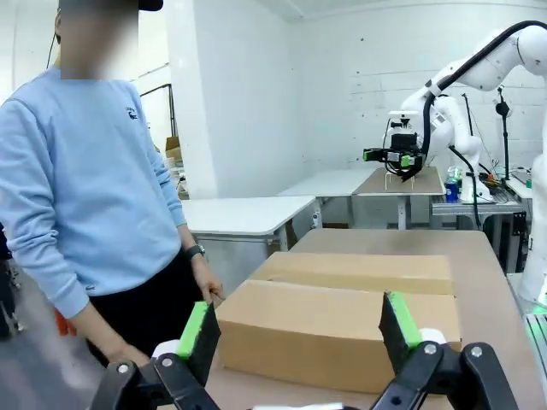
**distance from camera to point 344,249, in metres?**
0.860 m

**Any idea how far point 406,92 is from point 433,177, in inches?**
47.4 in

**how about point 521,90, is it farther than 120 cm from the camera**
yes

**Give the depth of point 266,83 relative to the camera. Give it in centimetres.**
264.7 cm

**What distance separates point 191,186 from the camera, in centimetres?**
206.7 cm

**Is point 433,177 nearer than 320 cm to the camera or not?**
yes

